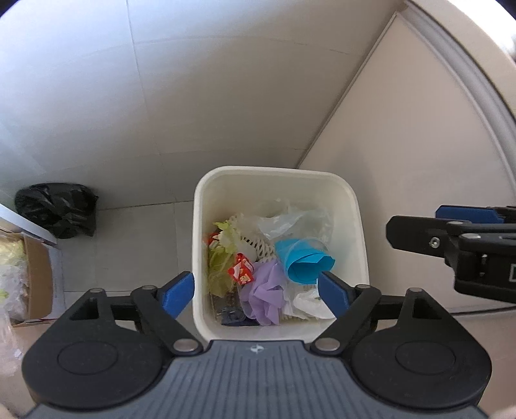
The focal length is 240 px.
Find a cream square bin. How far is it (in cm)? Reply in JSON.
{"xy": [277, 172], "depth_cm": 29.6}
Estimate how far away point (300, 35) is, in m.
0.242
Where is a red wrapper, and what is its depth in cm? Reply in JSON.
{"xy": [241, 273], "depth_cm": 31.9}
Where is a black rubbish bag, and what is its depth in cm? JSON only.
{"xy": [56, 209], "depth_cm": 45.1}
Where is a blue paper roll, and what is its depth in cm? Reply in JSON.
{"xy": [303, 259], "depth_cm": 29.5}
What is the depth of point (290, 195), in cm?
34.2
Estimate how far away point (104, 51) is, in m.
0.200
